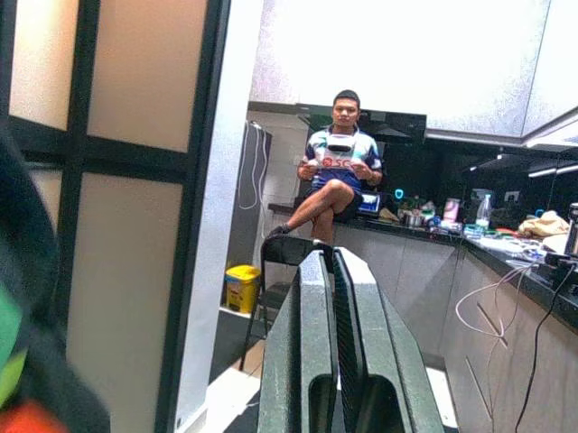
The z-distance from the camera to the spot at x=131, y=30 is 84 cm.
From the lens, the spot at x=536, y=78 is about 185 cm away.
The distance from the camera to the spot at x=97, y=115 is 82 cm.
